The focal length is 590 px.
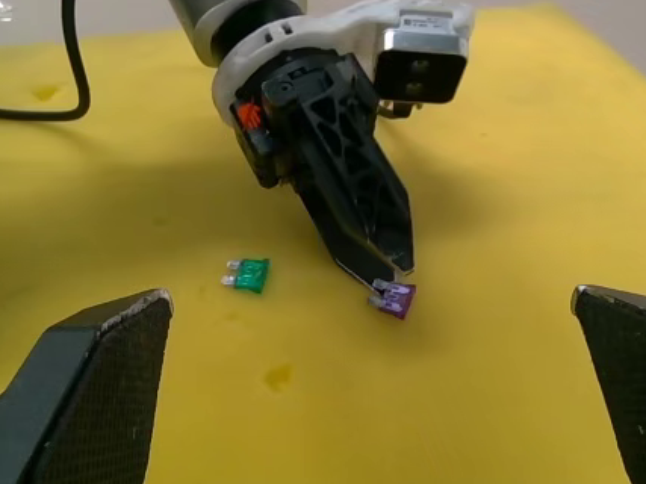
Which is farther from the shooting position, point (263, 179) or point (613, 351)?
point (263, 179)

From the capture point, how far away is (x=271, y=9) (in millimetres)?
276

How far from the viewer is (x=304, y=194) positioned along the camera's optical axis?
0.887 feet

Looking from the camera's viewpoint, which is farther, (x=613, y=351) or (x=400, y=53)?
(x=400, y=53)

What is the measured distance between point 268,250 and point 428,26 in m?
0.126

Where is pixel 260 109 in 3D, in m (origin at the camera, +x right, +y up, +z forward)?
(-0.027, 0.056, 0.255)

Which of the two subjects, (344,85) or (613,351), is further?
(344,85)

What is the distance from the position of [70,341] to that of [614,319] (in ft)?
0.256

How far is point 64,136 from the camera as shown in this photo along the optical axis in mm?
333

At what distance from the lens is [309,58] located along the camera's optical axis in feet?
0.830

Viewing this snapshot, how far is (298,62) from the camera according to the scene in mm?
250

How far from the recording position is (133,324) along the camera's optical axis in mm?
84

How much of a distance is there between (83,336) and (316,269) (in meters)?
0.207

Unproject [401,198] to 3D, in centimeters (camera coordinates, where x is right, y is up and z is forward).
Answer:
(3.1, 1.7, 23.8)

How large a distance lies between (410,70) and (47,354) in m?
0.230

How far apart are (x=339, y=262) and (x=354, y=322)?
0.094 ft

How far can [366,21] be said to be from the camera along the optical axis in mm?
267

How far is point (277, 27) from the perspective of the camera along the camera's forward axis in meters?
0.257

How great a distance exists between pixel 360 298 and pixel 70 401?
0.210m

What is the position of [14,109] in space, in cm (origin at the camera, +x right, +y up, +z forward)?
(-17.7, 7.6, 34.0)

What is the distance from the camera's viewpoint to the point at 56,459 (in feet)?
0.196
